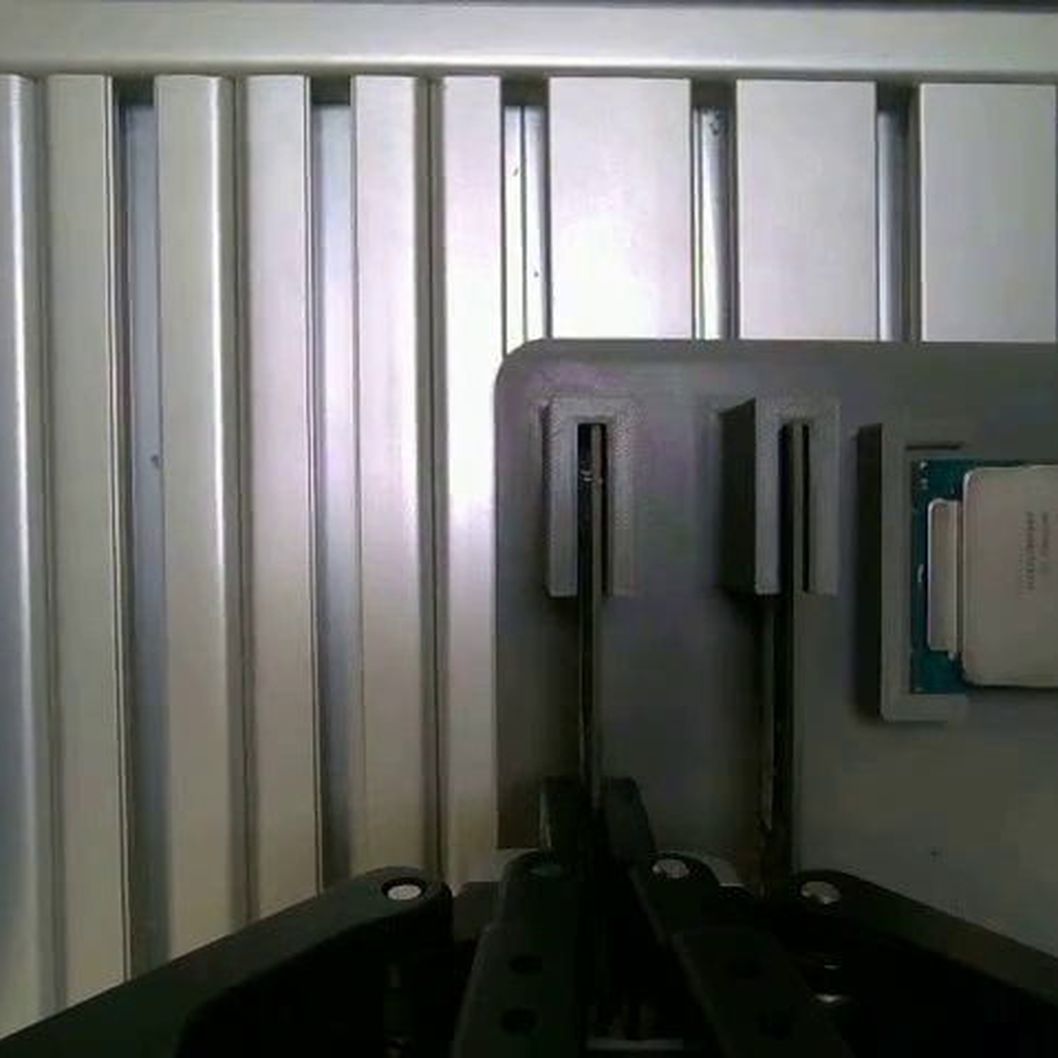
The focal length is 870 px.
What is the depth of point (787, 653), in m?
0.158
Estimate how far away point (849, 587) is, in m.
0.174
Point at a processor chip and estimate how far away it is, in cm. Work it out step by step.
Position in the image: (1041, 585)
Endpoints: (1043, 466), (1043, 686)
Span in the image = 686 - 466 = 220 px
Real span ≈ 4.2 cm
Depth = focal length × real span / span in the image = 870 × 4.2 / 220 = 16.6 cm
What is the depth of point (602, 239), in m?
0.181
